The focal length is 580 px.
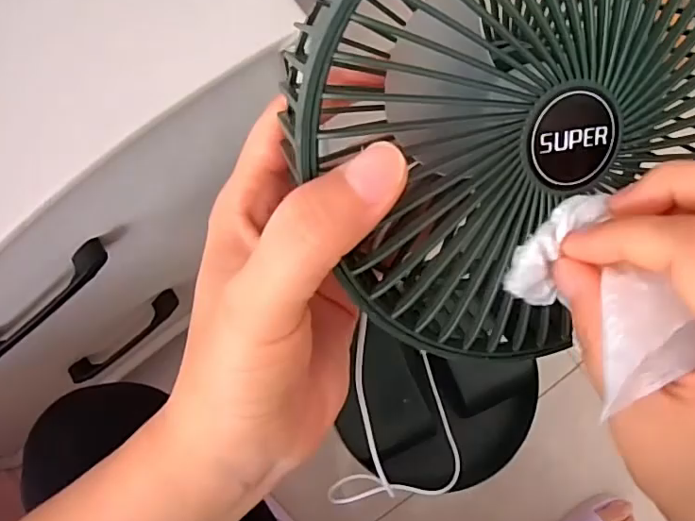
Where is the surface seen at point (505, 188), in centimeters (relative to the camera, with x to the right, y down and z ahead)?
(4.6, -2.2, 16.8)

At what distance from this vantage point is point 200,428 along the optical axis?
0.172 meters

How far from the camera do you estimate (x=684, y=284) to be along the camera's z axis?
136mm

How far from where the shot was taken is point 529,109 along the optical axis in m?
0.158

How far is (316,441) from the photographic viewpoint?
0.197m

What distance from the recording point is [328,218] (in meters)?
0.142

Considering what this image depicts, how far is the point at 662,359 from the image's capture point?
149mm

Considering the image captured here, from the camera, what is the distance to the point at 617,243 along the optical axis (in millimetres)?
154

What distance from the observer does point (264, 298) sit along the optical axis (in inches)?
5.96

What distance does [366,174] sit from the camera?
0.144m
